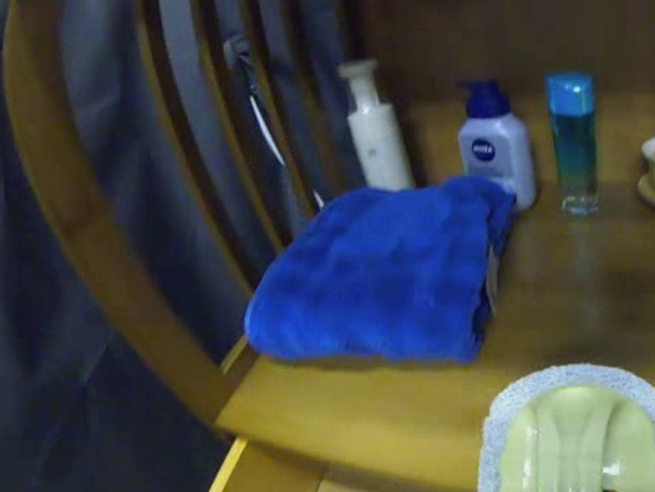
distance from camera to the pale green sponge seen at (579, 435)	119 mm.
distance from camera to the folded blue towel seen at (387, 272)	304 mm.
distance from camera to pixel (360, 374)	310 mm.
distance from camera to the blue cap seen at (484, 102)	382 mm.
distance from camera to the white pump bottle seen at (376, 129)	441 mm.
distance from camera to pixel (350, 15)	465 mm.
